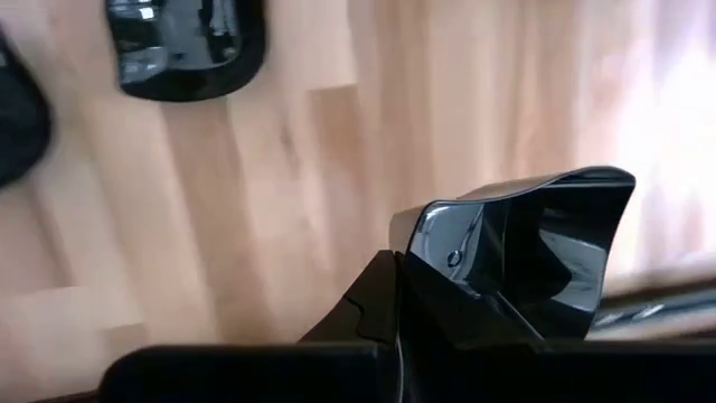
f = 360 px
**Has the surface at <265, 254> got more than 40 cm of space between it and the camera? (yes/no)**
No.

**Has the surface at <58, 372> got more than 50 cm of space between it and the camera? (yes/no)**
No.

**Has the surface at <656, 162> got more than 14 cm of space between it and the camera? (yes/no)**
Yes.

**Has the surface at <205, 271> got more than 60 cm of space between it and the camera? (yes/no)**
No.

**Has the surface at <418, 290> got more than 3 cm of space between it and the camera? (yes/no)**
Yes.

